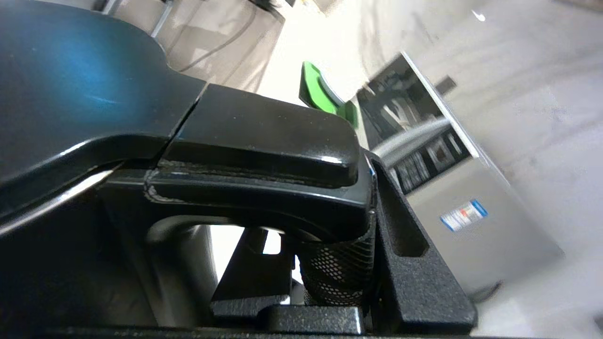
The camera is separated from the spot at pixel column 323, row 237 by 75 millimeters.
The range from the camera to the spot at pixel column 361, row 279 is 81 millimeters.
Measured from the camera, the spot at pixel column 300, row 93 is 908 millimeters away.
